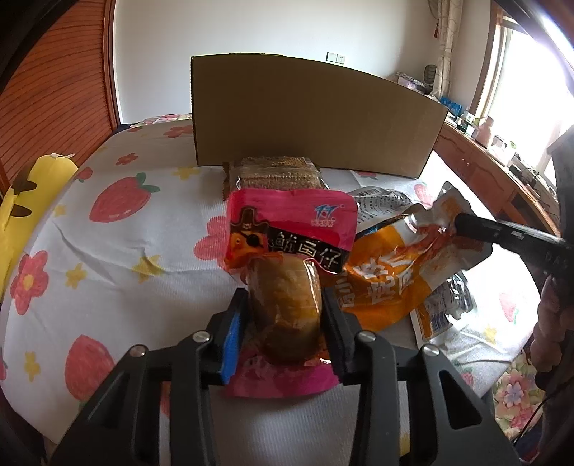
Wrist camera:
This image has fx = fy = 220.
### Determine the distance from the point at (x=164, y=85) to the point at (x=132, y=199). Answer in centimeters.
Approx. 189.5 cm

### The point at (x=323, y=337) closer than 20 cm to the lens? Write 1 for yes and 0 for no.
1

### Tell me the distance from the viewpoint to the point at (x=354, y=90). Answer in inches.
Approx. 6.9 in

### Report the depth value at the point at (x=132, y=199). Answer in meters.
Approx. 0.174 m

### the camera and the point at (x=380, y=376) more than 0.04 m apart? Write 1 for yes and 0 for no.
1

